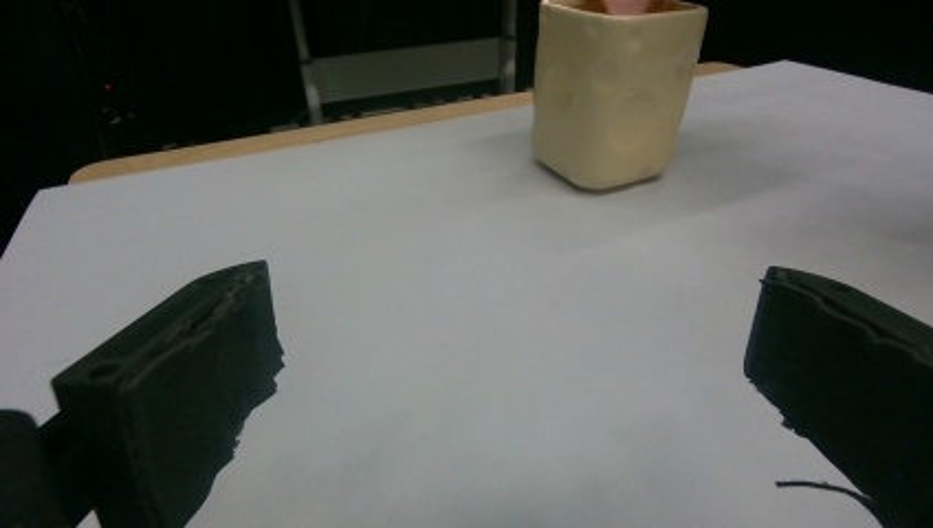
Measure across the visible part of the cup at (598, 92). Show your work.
Real size ≈ 9.8 cm
Edge pixels: (535, 89), (687, 98)
Size in pixels = √((687 − 535)² + (98 − 89)²) = 152 px
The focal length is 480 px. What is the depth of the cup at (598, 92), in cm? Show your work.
Depth = focal length × real size ÷ size in pixels = 480 × 9.8 ÷ 152 = 30.9 cm
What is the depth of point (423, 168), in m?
0.37
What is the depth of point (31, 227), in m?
0.31
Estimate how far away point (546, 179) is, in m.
0.35
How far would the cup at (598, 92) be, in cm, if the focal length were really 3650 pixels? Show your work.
Depth = focal length × real size ÷ size in pixels = 3650 × 9.8 ÷ 152 = 235.3 cm
